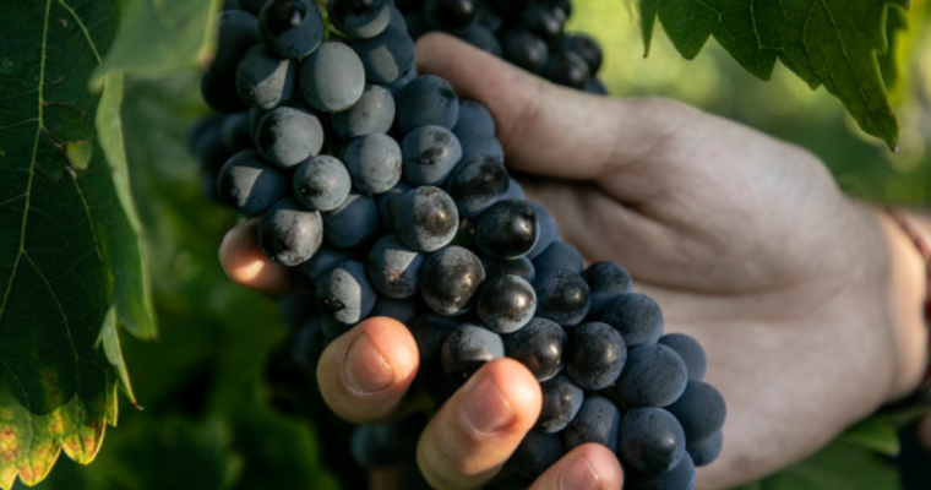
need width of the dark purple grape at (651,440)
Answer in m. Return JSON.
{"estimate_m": 0.015}
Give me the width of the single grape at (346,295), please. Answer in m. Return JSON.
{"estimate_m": 0.016}
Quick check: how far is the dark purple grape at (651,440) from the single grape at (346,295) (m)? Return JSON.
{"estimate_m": 0.069}
